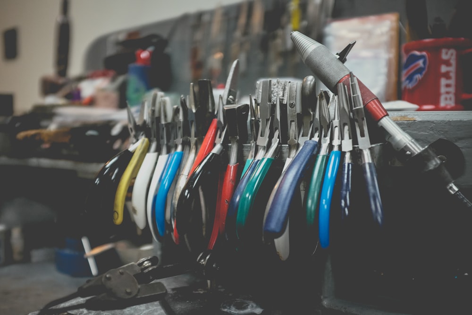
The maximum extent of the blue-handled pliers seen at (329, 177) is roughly 118 mm.
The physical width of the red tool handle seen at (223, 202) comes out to 10 mm.
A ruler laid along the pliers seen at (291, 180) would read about 139 mm.
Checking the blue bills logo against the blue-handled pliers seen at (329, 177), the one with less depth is the blue-handled pliers.
